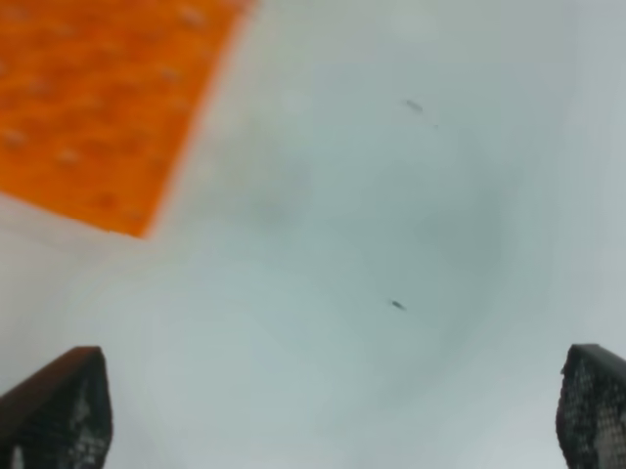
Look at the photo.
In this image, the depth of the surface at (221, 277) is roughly 365 mm.
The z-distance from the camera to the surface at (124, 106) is 337 mm.
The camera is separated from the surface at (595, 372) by 105 mm.
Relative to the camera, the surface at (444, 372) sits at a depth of 354 mm.
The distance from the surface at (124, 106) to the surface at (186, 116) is 40 mm.
